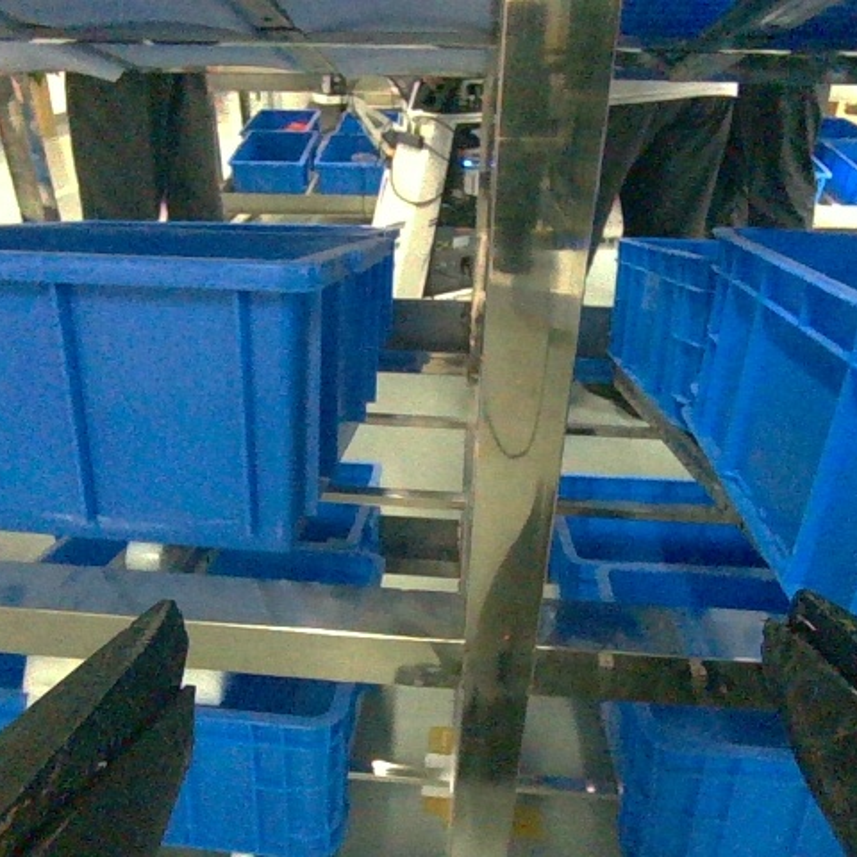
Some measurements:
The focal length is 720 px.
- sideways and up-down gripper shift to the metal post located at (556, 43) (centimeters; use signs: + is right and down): 3.8, -6.4
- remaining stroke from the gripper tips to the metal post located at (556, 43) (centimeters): 21.3
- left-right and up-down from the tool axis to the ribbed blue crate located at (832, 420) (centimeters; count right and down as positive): 19.8, 10.3
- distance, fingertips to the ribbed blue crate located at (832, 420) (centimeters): 33.1
